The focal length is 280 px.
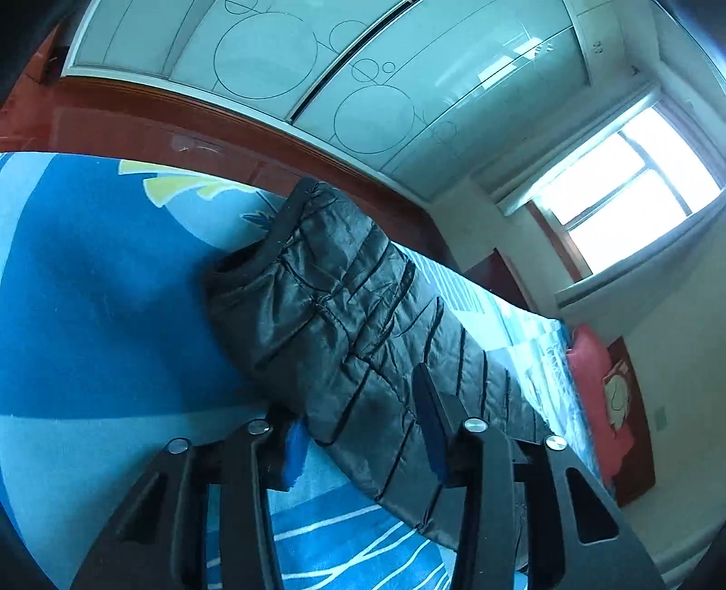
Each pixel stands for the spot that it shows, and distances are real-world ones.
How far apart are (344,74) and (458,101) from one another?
30.36 inches

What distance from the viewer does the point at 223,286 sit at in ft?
0.347

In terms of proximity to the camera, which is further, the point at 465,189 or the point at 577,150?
the point at 465,189

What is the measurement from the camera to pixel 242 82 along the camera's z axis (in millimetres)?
1013

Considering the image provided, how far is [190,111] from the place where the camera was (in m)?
1.005

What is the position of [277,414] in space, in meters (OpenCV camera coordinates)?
(-0.030, 0.037, 0.083)

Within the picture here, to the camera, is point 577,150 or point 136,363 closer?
point 136,363

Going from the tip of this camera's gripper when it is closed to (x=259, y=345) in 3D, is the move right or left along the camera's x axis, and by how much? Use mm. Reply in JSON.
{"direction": "left", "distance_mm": 42}

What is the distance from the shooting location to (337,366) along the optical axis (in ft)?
0.389

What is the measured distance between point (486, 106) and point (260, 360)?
2.121 metres

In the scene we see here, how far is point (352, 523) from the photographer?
101 millimetres

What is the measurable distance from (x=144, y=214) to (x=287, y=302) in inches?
3.60

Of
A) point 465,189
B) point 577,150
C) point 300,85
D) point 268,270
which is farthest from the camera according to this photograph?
point 465,189

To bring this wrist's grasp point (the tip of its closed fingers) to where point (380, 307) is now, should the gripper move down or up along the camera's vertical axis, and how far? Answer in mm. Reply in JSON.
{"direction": "up", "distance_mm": 32}

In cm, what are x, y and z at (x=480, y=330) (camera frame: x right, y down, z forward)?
(13.8, 3.3, 31.6)

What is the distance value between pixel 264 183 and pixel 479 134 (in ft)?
5.205

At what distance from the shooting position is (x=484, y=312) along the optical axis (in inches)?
14.41

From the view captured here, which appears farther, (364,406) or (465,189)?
(465,189)

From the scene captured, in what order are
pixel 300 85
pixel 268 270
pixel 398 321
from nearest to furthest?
1. pixel 268 270
2. pixel 398 321
3. pixel 300 85

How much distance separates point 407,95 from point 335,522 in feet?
6.082

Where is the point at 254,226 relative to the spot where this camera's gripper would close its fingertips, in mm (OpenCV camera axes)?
(-67, -81, 20)

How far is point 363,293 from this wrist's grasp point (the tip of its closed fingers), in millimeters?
44

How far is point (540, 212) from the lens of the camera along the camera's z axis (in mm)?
1666

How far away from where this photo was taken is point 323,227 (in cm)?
14.5

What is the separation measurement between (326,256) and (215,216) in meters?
0.069

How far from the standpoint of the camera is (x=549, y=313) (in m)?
1.557

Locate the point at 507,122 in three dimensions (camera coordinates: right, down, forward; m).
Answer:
(1.071, -1.381, 1.585)
